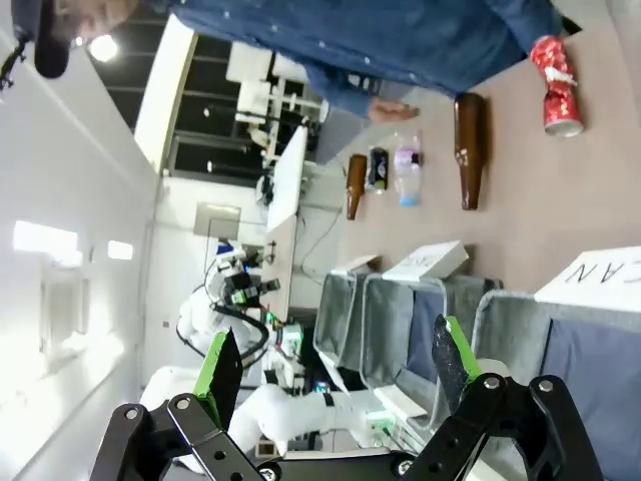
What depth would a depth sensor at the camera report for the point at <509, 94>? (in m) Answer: 0.5
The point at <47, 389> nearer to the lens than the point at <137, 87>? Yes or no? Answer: yes
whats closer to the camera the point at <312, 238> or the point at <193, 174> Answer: point at <312, 238>
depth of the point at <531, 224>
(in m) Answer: 0.4
